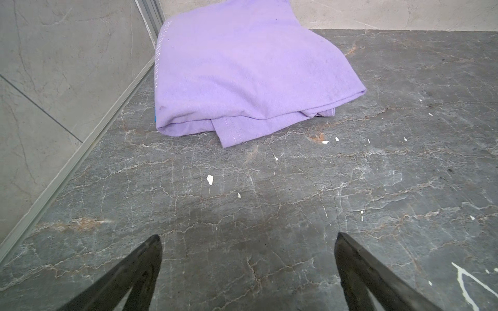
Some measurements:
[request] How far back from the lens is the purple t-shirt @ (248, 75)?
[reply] It's about 7.8 inches away.
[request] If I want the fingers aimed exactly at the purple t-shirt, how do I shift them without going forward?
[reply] Move 0.0 inches left and 2.7 inches up to align with the purple t-shirt.
